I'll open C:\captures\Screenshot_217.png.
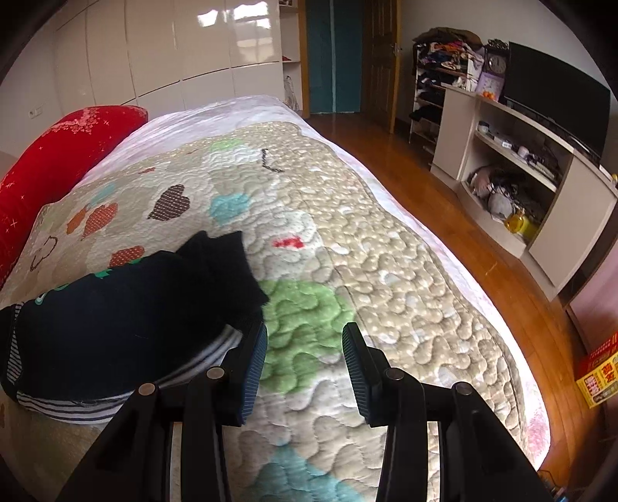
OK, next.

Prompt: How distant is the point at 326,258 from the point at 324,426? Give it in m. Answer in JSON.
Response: {"answer_m": 0.135}

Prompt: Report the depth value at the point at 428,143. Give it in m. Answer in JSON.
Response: {"answer_m": 1.662}

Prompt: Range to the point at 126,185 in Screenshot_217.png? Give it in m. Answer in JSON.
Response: {"answer_m": 0.355}

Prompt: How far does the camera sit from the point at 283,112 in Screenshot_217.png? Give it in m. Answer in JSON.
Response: {"answer_m": 0.693}

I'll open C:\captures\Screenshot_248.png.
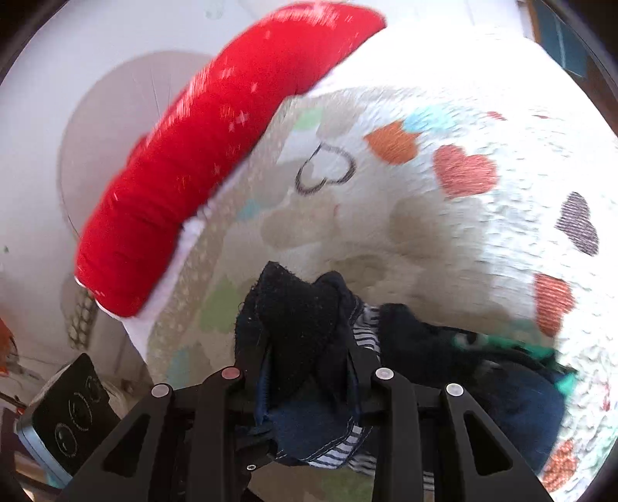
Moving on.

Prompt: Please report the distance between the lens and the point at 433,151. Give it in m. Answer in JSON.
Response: {"answer_m": 0.254}

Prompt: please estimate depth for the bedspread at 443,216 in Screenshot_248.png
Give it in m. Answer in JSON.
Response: {"answer_m": 0.217}

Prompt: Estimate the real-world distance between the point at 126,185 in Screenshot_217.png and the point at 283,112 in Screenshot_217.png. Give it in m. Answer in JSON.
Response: {"answer_m": 0.574}

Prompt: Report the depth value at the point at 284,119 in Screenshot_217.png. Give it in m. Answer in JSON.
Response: {"answer_m": 0.610}

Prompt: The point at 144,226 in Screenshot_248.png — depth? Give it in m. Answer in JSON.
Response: {"answer_m": 0.386}

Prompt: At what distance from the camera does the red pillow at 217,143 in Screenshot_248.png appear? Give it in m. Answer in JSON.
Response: {"answer_m": 0.414}

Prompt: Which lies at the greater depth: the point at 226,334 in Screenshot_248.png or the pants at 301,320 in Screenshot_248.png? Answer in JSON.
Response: {"answer": "point at 226,334 in Screenshot_248.png"}

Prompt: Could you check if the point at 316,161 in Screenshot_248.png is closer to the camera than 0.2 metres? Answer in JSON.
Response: {"answer": false}

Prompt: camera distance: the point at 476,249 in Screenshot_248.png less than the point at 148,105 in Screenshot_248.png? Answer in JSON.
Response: {"answer": true}

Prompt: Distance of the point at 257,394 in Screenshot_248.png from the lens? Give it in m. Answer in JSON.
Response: {"answer_m": 0.069}

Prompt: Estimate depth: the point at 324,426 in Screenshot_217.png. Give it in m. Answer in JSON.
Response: {"answer_m": 0.119}

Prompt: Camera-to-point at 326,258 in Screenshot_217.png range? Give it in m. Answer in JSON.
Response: {"answer_m": 0.205}

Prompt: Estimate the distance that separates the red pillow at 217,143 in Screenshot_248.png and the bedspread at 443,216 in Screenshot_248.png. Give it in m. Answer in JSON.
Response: {"answer_m": 0.430}

